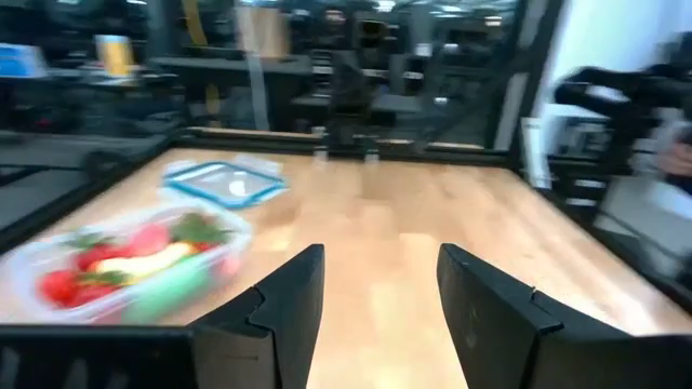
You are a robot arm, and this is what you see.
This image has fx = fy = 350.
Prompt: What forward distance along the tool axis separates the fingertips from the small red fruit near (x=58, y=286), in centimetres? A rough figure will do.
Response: 13 centimetres

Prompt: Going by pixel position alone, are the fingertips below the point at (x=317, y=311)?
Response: no

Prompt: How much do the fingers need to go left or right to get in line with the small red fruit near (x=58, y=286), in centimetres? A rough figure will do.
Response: left by 23 centimetres

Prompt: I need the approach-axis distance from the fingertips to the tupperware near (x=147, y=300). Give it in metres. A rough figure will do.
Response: 0.13 metres

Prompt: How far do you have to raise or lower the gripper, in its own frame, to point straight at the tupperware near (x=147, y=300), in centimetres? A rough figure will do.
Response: down by 12 centimetres

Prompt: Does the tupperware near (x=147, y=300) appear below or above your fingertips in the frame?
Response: below

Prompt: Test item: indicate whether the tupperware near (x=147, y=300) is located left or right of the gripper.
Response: left

